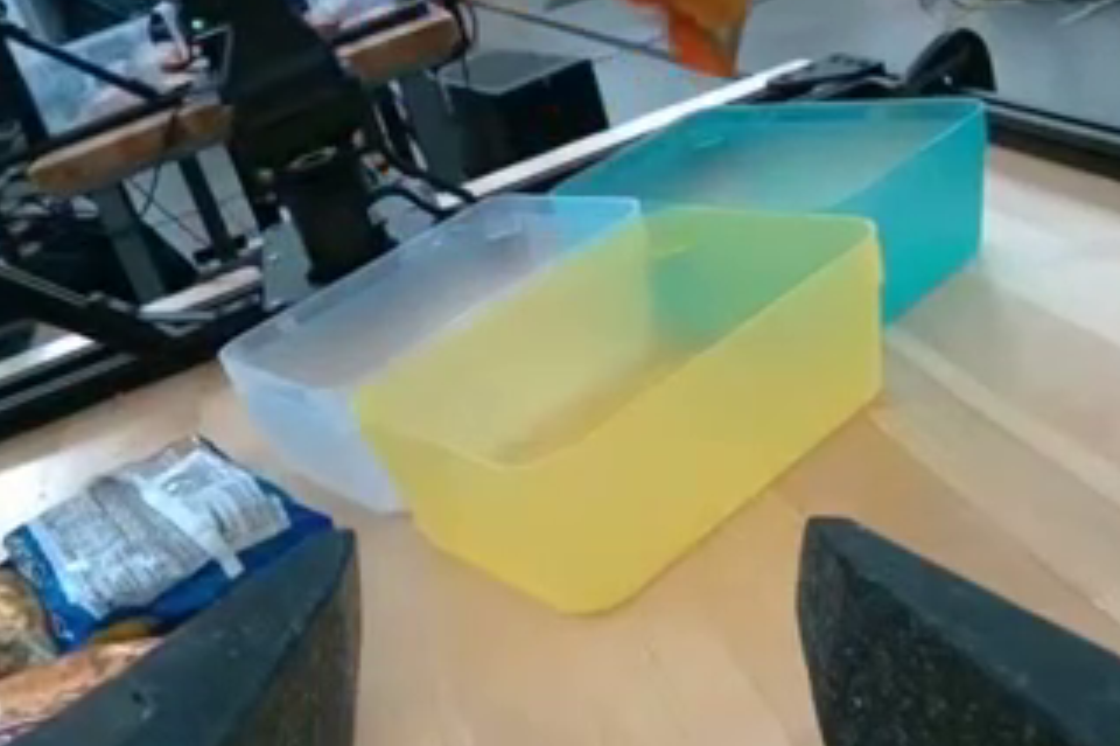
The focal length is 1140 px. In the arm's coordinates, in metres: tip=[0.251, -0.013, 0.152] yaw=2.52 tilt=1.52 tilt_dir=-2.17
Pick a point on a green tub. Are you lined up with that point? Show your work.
Green tub: at (894, 173)
Spot straight below the gripper: below the image
Error right in the image ≈ 0.146 m
Error up in the image ≈ 0.382 m
Image right, in the arm's axes = (cos(yaw), sin(yaw)) = (cos(2.52), sin(2.52)) = (-0.813, 0.582)
Image up, in the arm's axes = (-sin(yaw), cos(yaw)) = (-0.582, -0.813)
Move = error right × image right + error up × image up = 0.146 × (-0.813, 0.582) + 0.382 × (-0.582, -0.813) = (-0.341, -0.226) m
New position = tip + move = (0.251, -0.013) + (-0.341, -0.226) = (-0.090, -0.239) m
Length of the move = √((-0.341)² + (-0.226)²) = 0.409 m
Lined up (within 0.02 m)? 0.409 ≥ 0.02, so no
